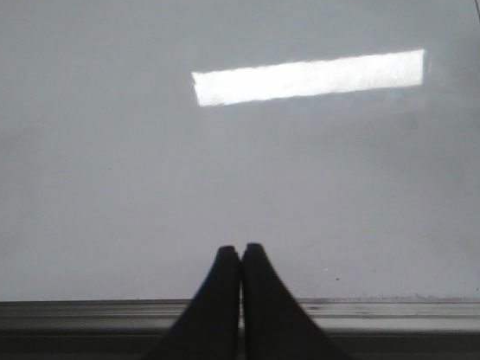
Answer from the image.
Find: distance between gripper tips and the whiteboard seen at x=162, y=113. 8.4 in
